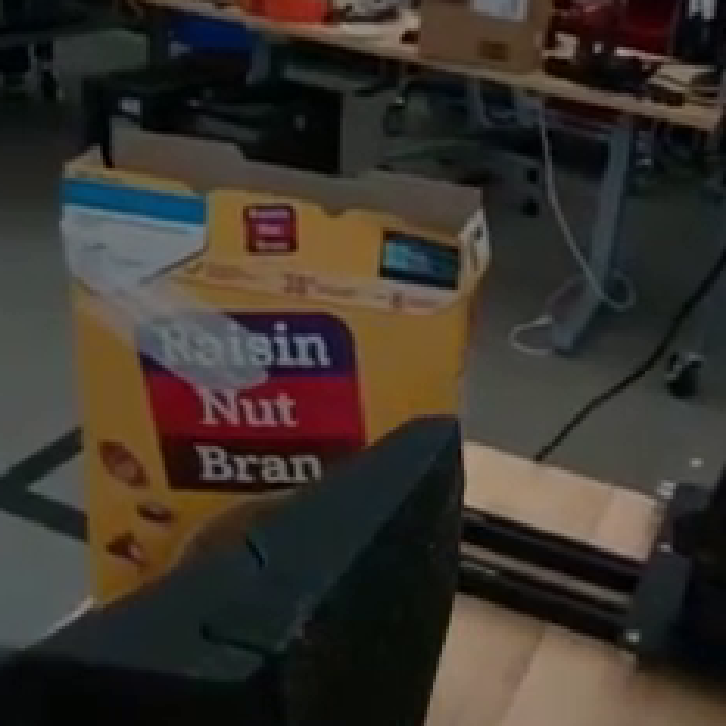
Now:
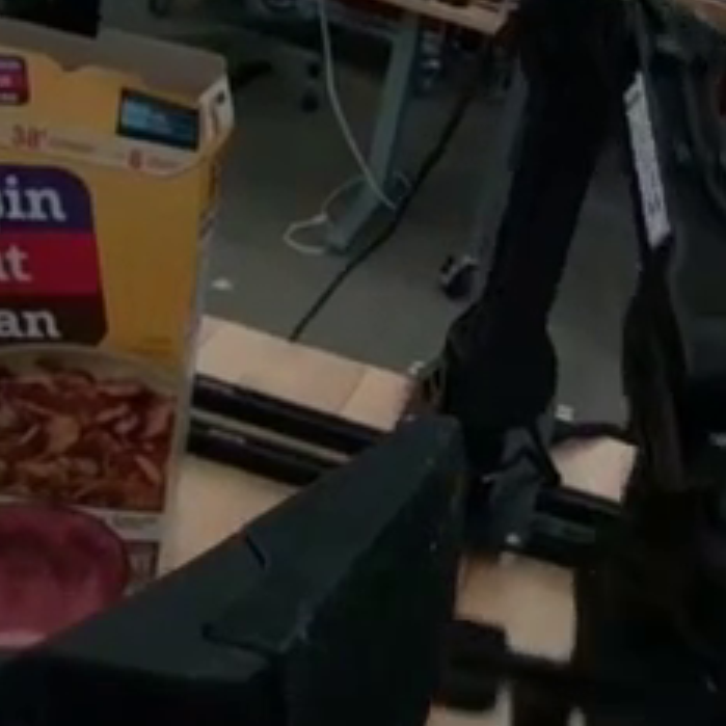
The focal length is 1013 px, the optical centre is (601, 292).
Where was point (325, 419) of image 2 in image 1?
[573, 546]
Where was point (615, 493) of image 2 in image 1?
out of view
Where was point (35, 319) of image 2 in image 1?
[301, 463]
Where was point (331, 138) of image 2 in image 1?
[553, 240]
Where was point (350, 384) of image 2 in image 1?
[598, 508]
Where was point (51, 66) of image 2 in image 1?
[317, 213]
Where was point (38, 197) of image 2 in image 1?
[306, 343]
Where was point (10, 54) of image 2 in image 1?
[280, 203]
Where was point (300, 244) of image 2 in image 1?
[526, 346]
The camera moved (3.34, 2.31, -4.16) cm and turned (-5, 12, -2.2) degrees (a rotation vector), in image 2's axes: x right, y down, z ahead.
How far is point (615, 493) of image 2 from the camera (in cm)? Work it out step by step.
In image 1: out of view, so can't triangulate
Depth by eye ≈ 85.5 cm
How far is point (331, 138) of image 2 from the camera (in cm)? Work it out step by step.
In image 1: (553, 240)
Lens distortion: small
Corrected for the turn = (553, 240) rotated by (5, -12, 2.2) degrees = (337, 141)
Disparity in x = 337 - 331 = 6 px, too small to triangulate
Depth by eye ≈ 360.0 cm
